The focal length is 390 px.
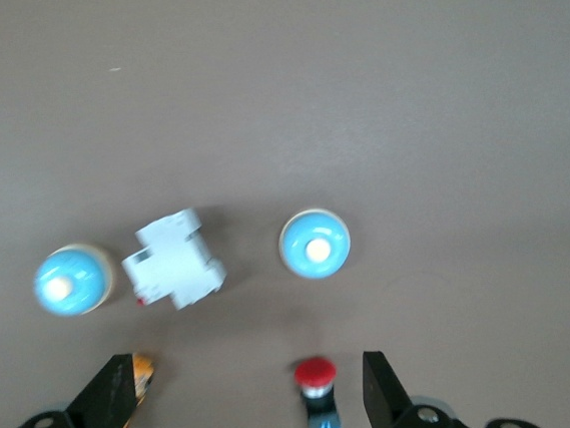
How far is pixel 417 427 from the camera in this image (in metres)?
0.099

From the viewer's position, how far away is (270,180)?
1.173 ft

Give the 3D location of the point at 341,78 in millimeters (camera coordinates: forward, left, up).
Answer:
(350, -50, 122)

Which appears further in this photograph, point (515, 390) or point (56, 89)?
point (515, 390)

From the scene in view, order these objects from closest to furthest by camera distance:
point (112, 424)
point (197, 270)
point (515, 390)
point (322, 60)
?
point (112, 424), point (197, 270), point (322, 60), point (515, 390)

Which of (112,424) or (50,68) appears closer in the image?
(112,424)

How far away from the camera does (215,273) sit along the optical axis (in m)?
0.330

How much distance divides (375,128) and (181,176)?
182 millimetres

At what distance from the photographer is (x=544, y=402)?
0.387 meters

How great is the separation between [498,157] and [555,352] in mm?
200

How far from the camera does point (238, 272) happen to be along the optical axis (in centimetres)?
36.5

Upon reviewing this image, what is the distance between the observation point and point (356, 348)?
37.5 centimetres

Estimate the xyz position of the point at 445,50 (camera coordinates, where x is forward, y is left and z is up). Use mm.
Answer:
(351, -143, 146)

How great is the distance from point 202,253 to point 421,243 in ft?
0.663

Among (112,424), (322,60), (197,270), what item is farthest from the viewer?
(322,60)

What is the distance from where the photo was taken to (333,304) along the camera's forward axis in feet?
1.216

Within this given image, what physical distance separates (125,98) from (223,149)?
99 mm

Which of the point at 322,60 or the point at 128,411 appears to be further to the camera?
the point at 322,60

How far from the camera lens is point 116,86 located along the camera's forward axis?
34.4 cm

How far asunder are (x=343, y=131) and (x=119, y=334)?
285 mm

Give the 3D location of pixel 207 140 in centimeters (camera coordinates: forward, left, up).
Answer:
(35.2, 7.0, 6.7)

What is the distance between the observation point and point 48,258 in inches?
13.27

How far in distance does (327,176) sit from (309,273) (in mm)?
90
